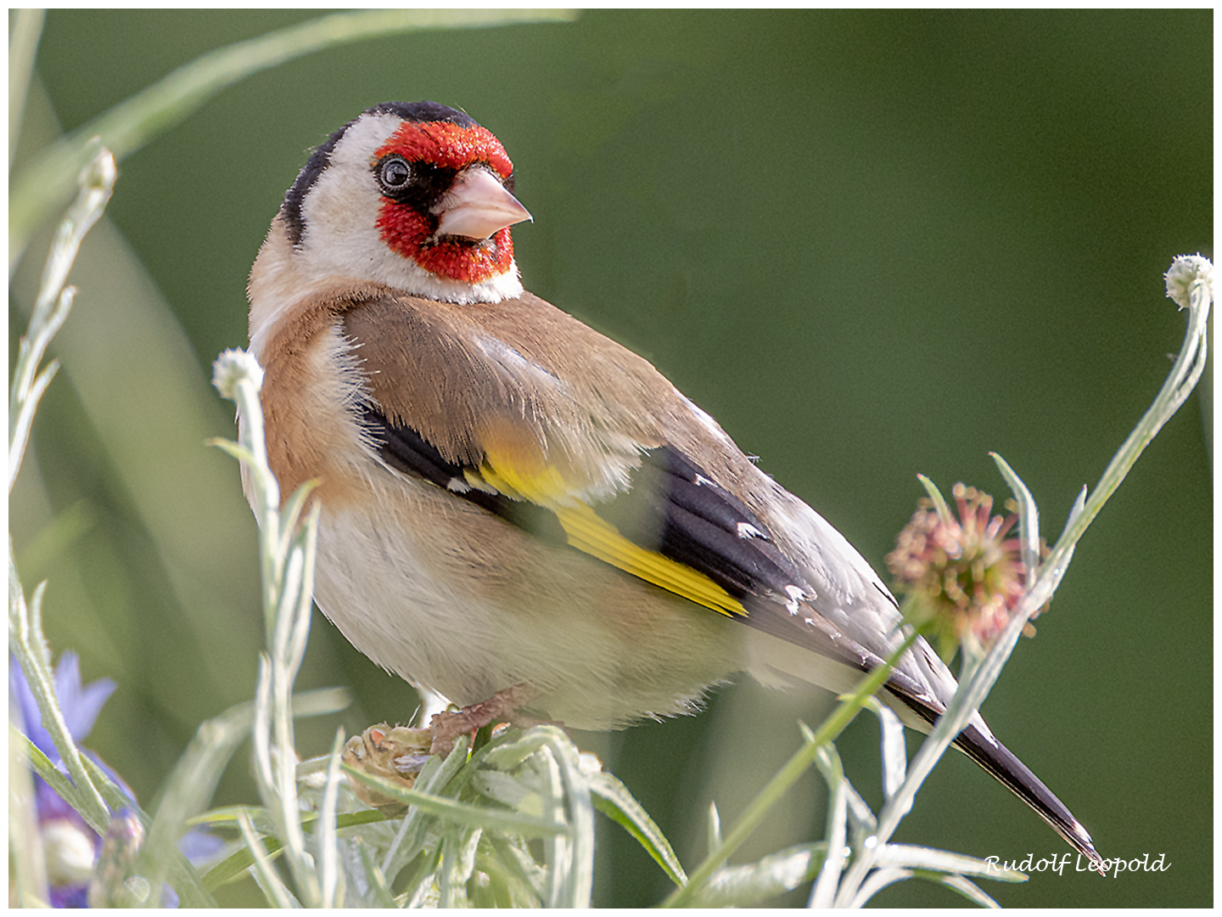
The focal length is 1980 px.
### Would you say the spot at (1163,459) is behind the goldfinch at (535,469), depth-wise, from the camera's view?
Yes

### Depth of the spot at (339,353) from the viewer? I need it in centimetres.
It's roughly 22.0 centimetres from the lens.

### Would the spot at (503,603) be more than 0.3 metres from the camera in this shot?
No

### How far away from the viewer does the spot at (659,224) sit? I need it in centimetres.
It's about 27.7 centimetres away.

